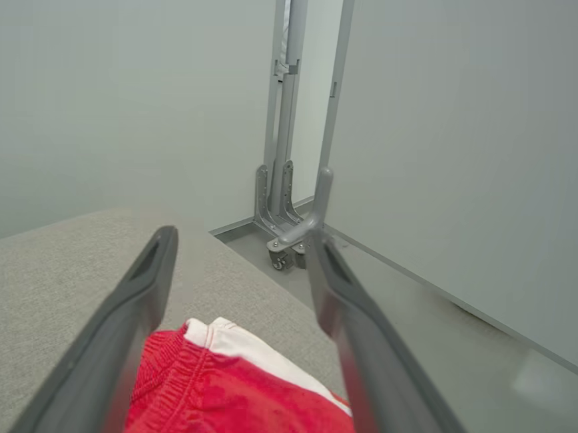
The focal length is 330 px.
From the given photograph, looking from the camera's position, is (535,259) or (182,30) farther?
(182,30)

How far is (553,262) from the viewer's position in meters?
0.517

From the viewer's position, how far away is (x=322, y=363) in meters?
0.248

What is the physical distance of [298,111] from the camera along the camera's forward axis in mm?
832

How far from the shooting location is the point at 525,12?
1.518ft

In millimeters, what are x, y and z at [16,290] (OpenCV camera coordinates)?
(-241, 66, 255)

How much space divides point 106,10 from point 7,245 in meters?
0.420

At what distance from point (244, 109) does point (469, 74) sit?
441mm

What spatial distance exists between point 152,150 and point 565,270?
72.8 cm

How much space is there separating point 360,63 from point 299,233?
37.2 cm

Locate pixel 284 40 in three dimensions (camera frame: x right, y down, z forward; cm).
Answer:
(-1.2, -40.0, 74.0)

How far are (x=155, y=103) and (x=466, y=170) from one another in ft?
1.893

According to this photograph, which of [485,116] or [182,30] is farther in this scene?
[182,30]

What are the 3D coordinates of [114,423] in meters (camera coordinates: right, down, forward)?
(-0.034, 0.040, 0.058)

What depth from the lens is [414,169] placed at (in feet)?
2.151

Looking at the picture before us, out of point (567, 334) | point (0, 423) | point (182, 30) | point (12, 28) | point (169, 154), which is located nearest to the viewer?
point (0, 423)

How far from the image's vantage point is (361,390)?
6.8 cm

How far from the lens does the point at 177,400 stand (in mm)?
194

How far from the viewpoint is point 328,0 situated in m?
0.744

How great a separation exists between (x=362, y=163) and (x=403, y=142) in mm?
109

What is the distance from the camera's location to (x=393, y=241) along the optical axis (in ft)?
2.417

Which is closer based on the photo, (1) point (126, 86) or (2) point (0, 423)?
(2) point (0, 423)

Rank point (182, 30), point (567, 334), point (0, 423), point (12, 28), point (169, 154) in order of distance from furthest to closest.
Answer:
point (169, 154) → point (182, 30) → point (567, 334) → point (12, 28) → point (0, 423)
